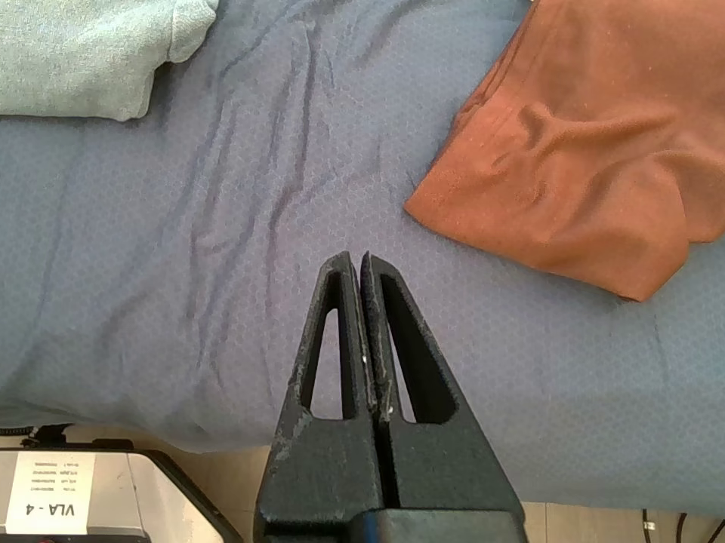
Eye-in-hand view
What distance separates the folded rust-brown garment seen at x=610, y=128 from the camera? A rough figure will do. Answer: ~37 centimetres
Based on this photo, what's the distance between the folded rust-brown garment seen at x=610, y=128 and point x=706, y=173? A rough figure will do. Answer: ~7 centimetres
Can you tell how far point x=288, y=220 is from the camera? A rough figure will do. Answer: ~36 centimetres
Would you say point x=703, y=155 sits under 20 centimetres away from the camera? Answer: no
